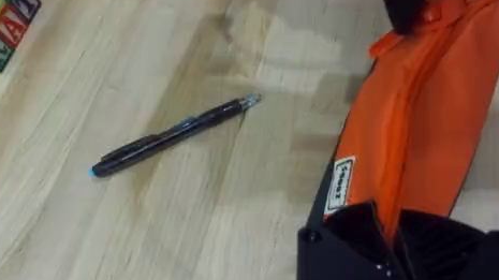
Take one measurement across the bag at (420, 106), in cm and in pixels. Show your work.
Real size ≈ 7.4 cm
Edge pixels: (362, 86), (482, 127)
Size in pixels = √((482 − 362)² + (127 − 86)²) = 127 px
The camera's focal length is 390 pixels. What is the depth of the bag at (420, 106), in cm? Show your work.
Distance from the camera = focal length × real size ÷ size in pixels = 390 × 7.4 ÷ 127 = 22.7 cm
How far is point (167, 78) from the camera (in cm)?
34.7
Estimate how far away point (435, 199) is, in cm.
21.2
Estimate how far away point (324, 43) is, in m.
0.346
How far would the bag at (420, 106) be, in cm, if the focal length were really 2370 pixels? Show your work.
Distance from the camera = focal length × real size ÷ size in pixels = 2370 × 7.4 ÷ 127 = 138.1 cm
